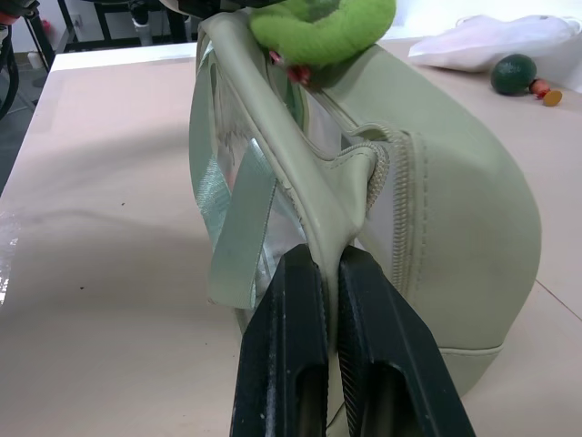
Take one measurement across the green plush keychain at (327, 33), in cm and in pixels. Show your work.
True span ≈ 5.3 cm
Edges: (253, 33), (384, 33)
Span in pixels = 384 - 253 = 131 px
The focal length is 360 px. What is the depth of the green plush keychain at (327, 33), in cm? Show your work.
Distance from the camera = focal length · true span / span in pixels = 360 · 5.3 / 131 = 14.6 cm
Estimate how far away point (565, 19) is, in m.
0.533
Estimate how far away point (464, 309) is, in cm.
11.9
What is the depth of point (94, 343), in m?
0.216
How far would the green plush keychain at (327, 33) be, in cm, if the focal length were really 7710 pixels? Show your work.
Distance from the camera = focal length · true span / span in pixels = 7710 · 5.3 / 131 = 311.9 cm
